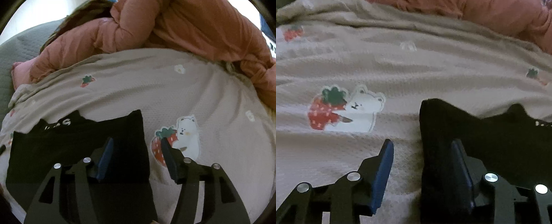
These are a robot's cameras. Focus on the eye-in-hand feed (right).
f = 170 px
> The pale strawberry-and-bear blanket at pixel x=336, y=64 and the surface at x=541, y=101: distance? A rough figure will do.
378 mm
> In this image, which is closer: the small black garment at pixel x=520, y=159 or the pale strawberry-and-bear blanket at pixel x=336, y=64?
The small black garment
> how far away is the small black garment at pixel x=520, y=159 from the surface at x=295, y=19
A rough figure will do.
542 mm
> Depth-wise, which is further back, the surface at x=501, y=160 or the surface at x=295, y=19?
The surface at x=295, y=19
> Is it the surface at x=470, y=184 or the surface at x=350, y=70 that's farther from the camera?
The surface at x=350, y=70
